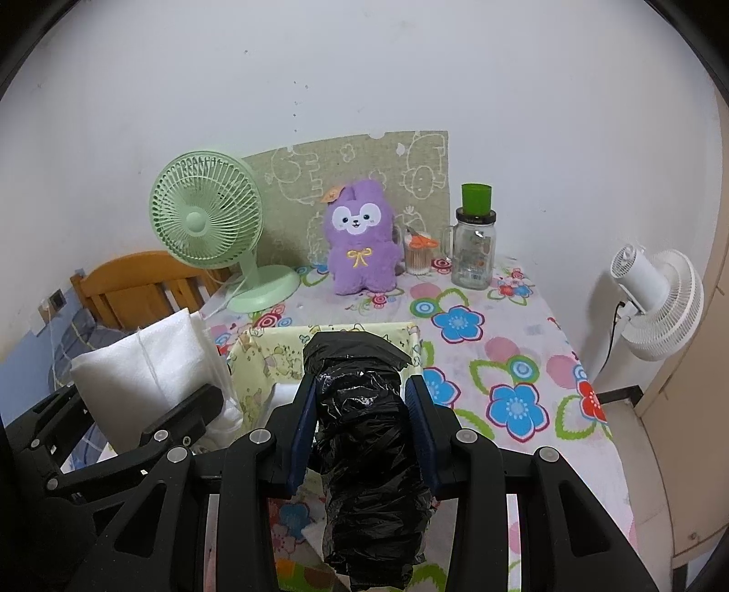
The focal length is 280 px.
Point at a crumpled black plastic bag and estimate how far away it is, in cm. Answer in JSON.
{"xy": [365, 437], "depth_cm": 9.9}
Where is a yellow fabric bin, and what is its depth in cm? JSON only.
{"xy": [255, 351], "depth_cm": 30.9}
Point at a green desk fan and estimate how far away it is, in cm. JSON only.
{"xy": [207, 219], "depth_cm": 37.1}
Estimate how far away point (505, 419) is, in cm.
27.2
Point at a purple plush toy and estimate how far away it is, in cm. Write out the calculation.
Position in the image: (362, 242)
Opposite edges: (327, 241), (392, 233)
Span in pixels = √((392 − 327)² + (241 − 233)²) = 65 px
True span ≈ 12.1 cm
Depth = focal length × true span / span in pixels = 280 × 12.1 / 65 = 52.1 cm
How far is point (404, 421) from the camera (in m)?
0.10
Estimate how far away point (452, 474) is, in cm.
6.5
